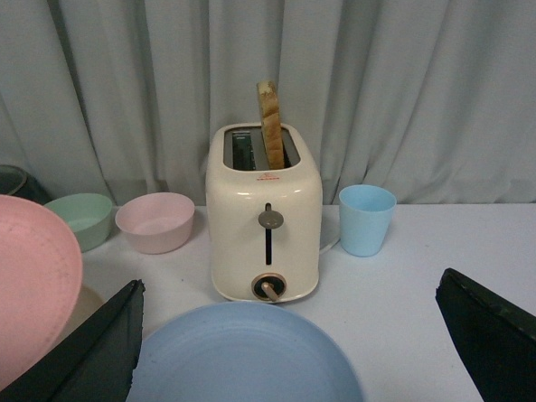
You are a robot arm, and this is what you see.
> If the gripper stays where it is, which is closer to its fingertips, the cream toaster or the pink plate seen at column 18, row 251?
the cream toaster
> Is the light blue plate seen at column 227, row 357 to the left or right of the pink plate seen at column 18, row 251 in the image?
right
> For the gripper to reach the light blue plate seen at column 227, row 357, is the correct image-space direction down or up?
down
